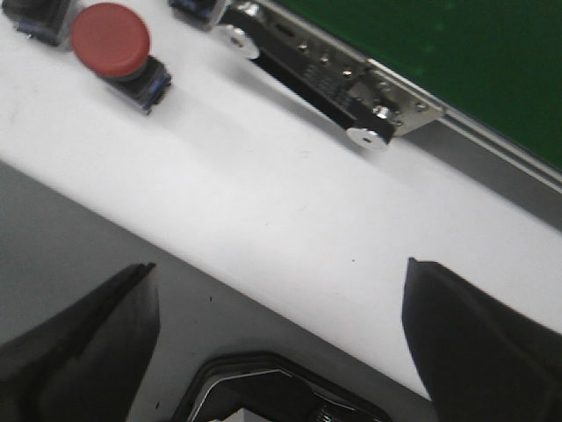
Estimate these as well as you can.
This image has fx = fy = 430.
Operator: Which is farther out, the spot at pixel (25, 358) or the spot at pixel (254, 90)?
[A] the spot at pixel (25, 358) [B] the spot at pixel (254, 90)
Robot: B
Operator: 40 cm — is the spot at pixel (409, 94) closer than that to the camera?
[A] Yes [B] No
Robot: A
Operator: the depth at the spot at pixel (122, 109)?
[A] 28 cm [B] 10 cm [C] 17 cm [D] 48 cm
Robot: A
